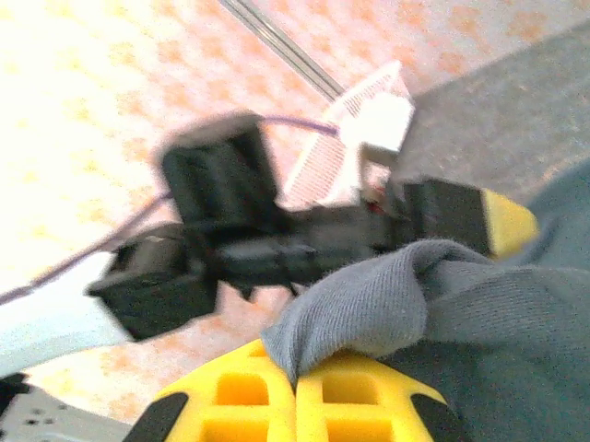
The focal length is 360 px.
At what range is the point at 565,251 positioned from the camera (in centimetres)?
35.6

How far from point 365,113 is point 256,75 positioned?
65.7 cm

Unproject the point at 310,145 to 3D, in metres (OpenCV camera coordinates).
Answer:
(0.028, -0.176, 0.869)

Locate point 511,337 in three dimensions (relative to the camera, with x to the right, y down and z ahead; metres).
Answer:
(0.049, 0.028, 0.083)

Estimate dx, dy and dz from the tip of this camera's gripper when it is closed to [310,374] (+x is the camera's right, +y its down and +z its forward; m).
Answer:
(0.002, -0.004, -0.023)

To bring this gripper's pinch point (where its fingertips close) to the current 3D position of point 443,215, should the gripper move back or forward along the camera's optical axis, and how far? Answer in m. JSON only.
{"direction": "forward", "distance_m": 0.105}

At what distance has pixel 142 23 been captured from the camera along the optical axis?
28.07 inches

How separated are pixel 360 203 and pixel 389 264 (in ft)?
0.489

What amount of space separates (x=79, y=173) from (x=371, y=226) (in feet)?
2.071

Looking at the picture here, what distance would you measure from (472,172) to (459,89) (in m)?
0.235

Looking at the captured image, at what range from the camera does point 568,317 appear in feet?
0.263

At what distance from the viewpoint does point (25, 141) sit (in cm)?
61.3

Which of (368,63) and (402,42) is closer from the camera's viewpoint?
(402,42)

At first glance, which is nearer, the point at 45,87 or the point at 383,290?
the point at 383,290

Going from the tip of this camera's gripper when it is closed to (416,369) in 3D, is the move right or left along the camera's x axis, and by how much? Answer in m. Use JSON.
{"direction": "right", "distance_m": 0.031}

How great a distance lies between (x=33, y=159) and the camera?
61.8cm

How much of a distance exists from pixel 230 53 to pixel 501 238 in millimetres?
756

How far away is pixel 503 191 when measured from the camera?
461mm

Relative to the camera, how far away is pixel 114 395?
0.668 metres

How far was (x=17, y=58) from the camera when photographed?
61.2 cm

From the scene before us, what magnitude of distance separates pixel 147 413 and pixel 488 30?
0.727 metres

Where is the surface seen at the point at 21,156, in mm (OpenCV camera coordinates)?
(-473, -106, 609)

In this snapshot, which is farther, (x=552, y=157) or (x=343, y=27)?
(x=343, y=27)

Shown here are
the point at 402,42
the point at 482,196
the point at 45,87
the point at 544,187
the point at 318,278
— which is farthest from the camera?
the point at 402,42

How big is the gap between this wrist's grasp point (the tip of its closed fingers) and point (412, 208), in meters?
0.143

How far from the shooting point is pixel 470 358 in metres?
0.092

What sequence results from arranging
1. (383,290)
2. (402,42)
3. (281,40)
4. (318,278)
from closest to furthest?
(383,290), (318,278), (402,42), (281,40)
